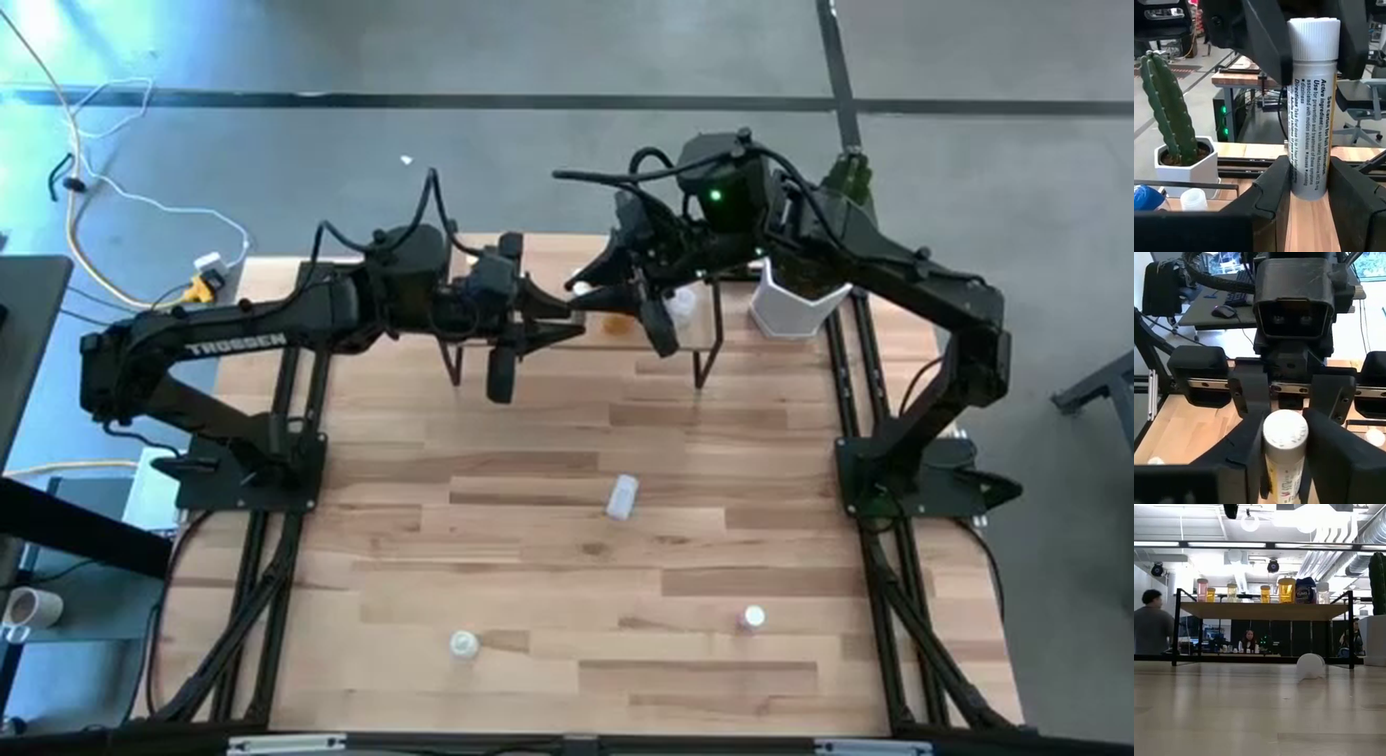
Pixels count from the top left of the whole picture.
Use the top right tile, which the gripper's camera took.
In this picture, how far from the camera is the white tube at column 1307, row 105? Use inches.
about 3.3in

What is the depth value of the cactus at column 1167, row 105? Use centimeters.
about 48.9cm

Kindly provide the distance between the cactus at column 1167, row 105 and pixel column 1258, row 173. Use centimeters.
about 30.6cm

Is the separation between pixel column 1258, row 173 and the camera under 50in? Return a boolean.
true

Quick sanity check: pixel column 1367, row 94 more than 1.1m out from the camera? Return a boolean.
true

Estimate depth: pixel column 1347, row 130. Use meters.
about 2.131m

